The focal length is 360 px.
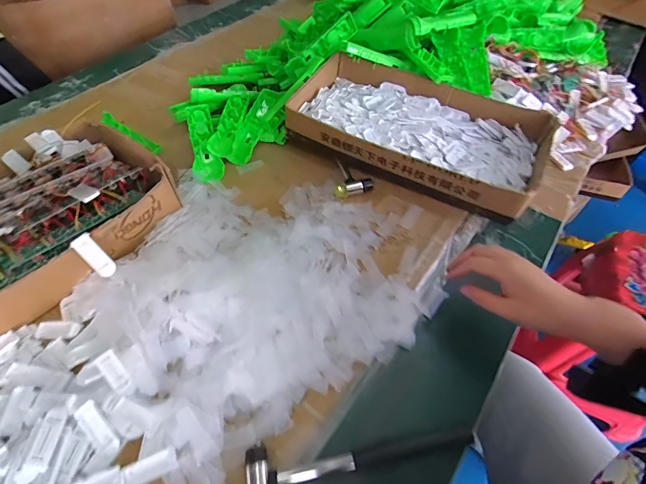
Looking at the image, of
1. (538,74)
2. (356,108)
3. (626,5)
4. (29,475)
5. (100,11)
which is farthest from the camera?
(100,11)

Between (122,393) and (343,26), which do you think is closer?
(122,393)

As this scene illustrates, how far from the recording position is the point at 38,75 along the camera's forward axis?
102.9cm

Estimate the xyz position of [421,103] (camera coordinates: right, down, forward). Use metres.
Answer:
(0.184, -0.260, 0.680)

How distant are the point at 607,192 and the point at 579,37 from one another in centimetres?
62.9

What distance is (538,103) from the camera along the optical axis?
2.353 feet

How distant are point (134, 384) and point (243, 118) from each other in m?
0.477

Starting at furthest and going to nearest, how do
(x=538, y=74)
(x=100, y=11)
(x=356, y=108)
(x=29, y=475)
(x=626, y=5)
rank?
(x=100, y=11), (x=626, y=5), (x=538, y=74), (x=356, y=108), (x=29, y=475)

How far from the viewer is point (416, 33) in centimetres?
66.7

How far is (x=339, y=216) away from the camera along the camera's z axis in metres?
0.569

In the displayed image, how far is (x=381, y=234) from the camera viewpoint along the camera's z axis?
561 millimetres

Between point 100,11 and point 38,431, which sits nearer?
point 38,431

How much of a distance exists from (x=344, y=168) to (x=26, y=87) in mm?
991

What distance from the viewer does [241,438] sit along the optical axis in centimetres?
38.1

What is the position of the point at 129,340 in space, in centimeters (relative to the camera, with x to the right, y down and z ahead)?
(-22.0, 11.1, 40.7)

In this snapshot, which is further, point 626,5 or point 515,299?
point 626,5

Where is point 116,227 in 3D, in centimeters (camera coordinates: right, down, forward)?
(-27.3, -1.9, 47.5)

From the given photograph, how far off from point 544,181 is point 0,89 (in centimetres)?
133.0

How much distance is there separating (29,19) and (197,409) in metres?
1.314

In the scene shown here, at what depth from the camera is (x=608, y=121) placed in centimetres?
74.3

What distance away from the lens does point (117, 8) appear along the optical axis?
4.135ft

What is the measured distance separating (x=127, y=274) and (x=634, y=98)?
1.040 m

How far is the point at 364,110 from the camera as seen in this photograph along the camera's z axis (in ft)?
2.180
